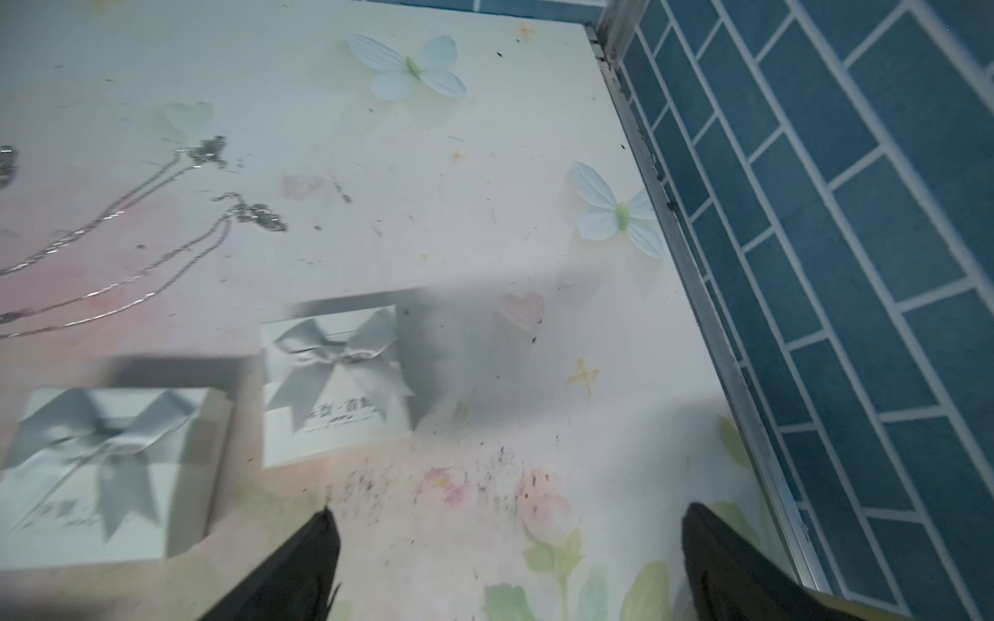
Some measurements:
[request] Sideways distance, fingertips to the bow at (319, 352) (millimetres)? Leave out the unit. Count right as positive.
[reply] -107
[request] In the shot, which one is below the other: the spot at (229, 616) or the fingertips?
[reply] the spot at (229, 616)
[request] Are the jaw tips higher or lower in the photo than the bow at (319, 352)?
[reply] lower
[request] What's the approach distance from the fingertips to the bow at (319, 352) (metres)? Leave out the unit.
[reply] 0.109
